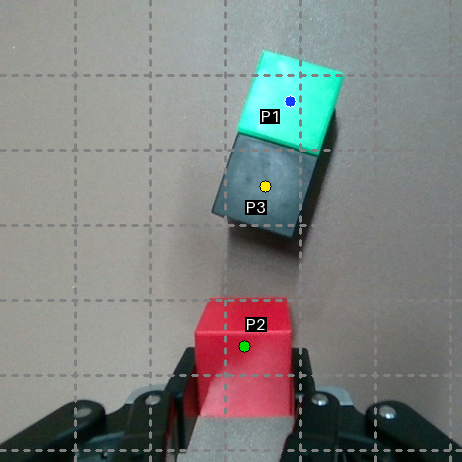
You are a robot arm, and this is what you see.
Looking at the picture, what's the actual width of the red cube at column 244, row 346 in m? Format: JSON {"value_m": 0.035}
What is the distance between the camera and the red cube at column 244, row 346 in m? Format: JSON {"value_m": 0.136}
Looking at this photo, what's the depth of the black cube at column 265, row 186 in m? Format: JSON {"value_m": 0.163}
